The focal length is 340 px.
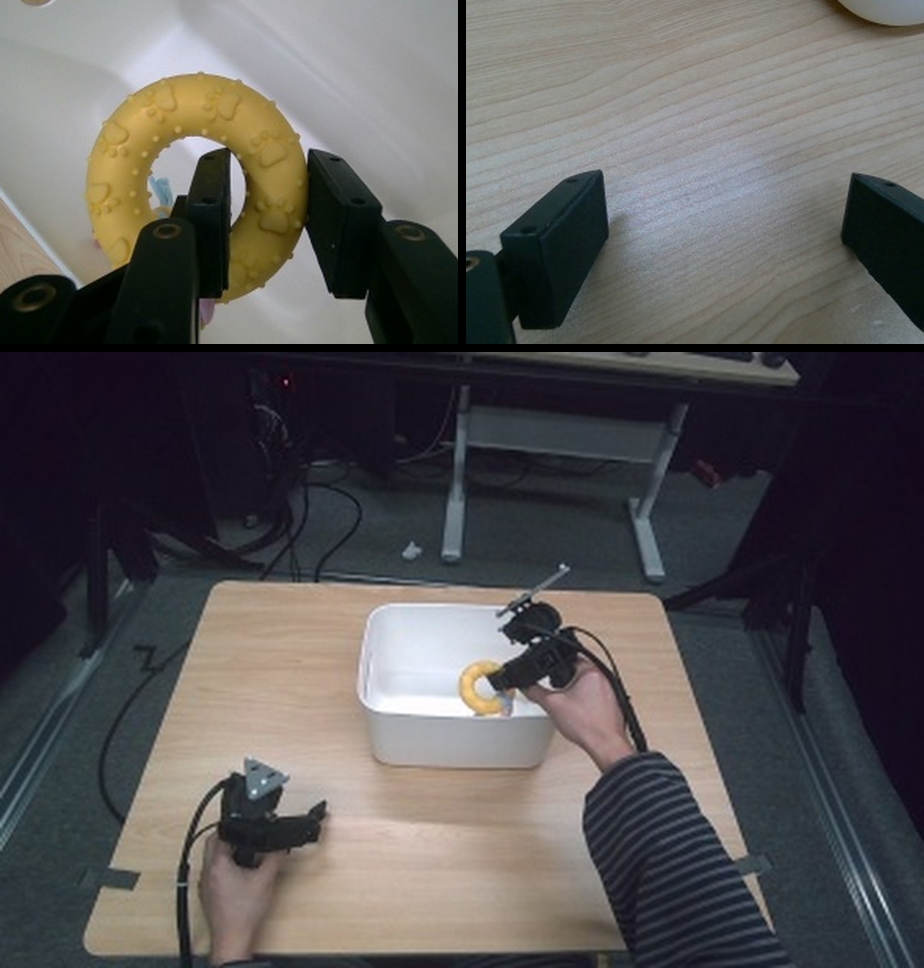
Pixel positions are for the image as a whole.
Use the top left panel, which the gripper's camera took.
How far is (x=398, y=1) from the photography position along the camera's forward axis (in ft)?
0.54

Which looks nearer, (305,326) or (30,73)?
(30,73)

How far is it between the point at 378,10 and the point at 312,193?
14.1cm

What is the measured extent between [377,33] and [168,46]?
0.16 metres

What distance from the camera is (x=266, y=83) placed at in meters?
0.26

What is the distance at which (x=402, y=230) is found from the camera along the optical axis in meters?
0.07

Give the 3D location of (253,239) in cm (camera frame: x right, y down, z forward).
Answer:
(0.7, 1.9, 9.4)

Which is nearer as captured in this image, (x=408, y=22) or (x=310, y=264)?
(x=408, y=22)

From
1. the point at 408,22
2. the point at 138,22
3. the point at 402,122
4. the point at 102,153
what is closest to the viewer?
the point at 102,153

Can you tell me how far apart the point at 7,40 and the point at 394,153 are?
253 millimetres

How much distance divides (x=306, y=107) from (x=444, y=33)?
0.11 m

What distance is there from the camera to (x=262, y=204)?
0.09 metres

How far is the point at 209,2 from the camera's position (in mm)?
271

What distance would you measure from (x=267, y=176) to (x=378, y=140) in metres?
0.18

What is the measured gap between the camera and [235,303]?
23.9 cm

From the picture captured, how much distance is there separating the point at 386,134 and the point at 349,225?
193 mm

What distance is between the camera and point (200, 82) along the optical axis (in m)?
0.10

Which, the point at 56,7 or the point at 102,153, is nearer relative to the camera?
the point at 102,153

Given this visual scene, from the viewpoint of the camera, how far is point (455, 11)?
14.6 centimetres

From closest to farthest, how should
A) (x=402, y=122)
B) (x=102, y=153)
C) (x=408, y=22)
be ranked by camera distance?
1. (x=102, y=153)
2. (x=408, y=22)
3. (x=402, y=122)

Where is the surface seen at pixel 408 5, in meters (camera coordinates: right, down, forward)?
(0.089, -0.083, 0.164)

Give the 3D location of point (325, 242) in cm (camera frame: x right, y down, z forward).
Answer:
(2.4, 1.7, 8.4)

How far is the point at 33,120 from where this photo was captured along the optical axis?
19.4cm
